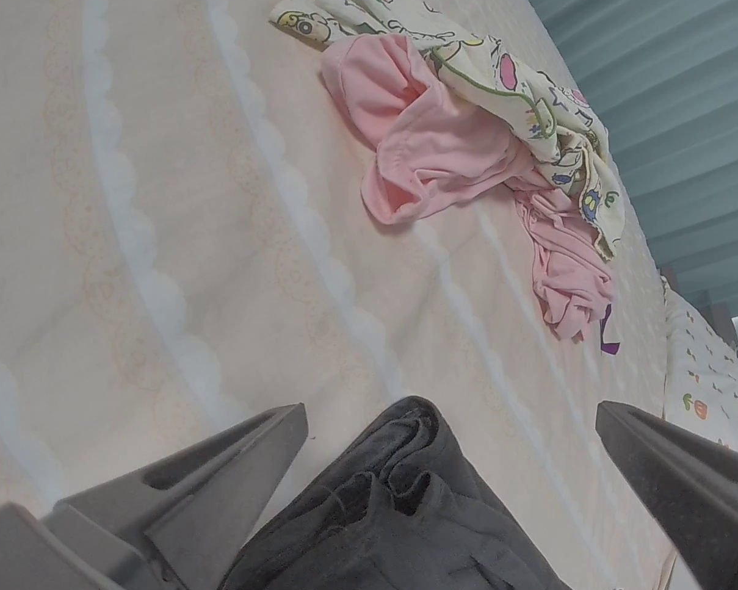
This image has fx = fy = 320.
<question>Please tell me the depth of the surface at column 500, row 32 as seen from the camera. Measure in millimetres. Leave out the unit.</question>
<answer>415</answer>
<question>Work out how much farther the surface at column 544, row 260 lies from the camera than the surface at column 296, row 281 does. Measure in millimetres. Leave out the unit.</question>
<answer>136</answer>
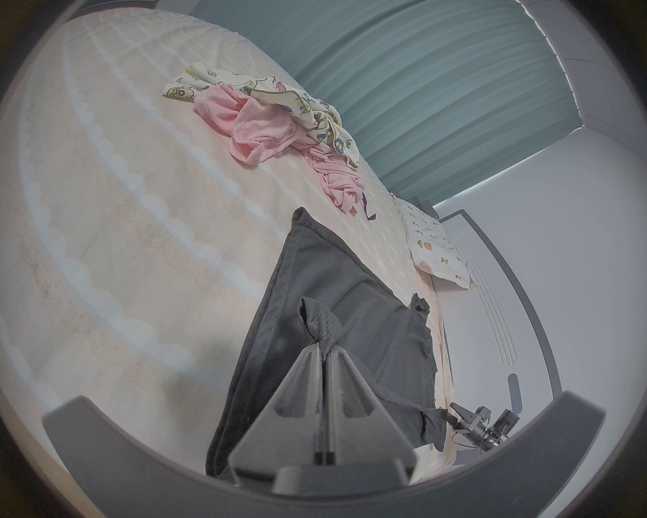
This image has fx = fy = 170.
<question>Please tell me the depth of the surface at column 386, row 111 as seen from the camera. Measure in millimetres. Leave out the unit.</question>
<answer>1045</answer>
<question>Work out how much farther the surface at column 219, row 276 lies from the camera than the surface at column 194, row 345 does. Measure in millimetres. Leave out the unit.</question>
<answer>34</answer>
